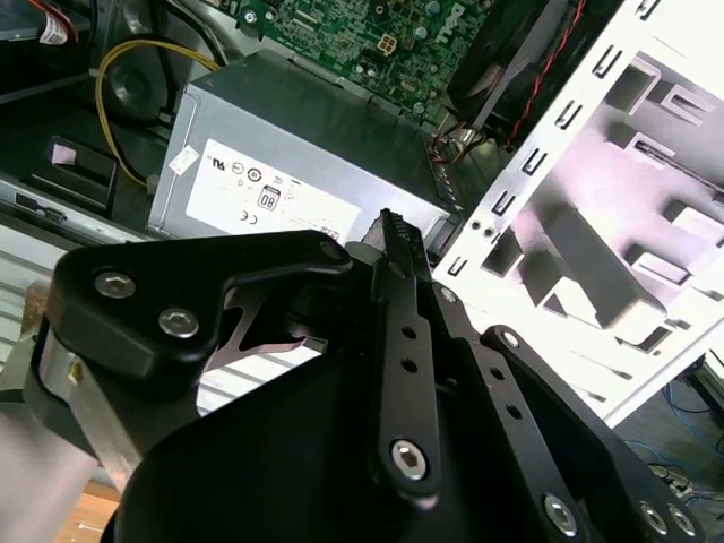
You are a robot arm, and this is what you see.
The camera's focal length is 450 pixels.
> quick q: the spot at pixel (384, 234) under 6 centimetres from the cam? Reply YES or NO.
NO
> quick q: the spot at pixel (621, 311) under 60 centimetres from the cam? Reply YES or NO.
YES
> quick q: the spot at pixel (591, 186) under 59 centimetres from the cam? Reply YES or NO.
YES
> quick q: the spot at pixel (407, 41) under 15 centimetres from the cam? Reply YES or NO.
NO
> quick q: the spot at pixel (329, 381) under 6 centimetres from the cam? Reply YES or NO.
NO
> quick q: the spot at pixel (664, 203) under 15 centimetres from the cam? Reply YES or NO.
NO
